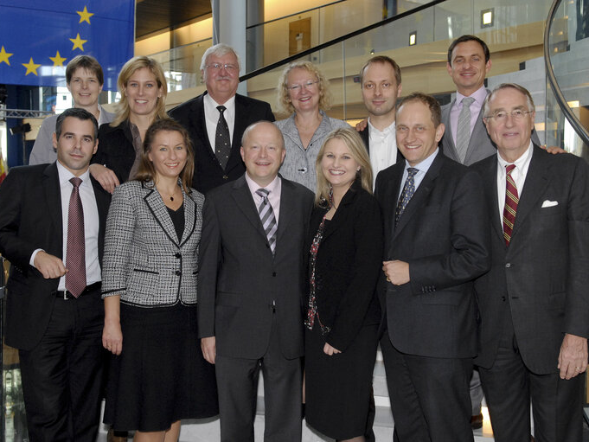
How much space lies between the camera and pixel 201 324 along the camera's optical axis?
2734 millimetres

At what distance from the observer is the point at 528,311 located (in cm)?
247

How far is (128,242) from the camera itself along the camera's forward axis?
271cm

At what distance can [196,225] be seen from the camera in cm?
287

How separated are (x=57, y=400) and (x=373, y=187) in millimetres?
1832

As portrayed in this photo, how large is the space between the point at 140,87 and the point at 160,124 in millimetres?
582

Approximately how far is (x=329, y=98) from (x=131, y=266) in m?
1.66

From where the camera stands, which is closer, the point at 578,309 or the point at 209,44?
the point at 578,309

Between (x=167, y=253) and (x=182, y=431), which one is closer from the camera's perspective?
(x=167, y=253)

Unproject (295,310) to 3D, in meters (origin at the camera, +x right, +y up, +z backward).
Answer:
(0.00, -0.41, -2.73)

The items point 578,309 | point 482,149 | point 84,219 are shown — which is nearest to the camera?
point 578,309

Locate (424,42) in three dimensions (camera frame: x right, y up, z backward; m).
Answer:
(1.51, 2.07, -6.91)

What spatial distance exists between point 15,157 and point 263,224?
42.9 feet

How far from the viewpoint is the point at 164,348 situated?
2768 mm

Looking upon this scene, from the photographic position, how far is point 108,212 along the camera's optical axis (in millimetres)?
2807

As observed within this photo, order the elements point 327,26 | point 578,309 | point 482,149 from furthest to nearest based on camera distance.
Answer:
point 327,26, point 482,149, point 578,309

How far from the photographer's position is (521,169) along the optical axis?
103 inches

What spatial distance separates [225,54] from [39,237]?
1.61 meters

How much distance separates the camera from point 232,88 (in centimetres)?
369

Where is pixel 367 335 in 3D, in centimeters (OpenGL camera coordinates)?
(32, -50, -261)

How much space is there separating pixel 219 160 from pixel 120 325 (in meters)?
1.22

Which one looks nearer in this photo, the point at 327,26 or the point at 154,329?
the point at 154,329

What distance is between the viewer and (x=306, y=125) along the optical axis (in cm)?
360
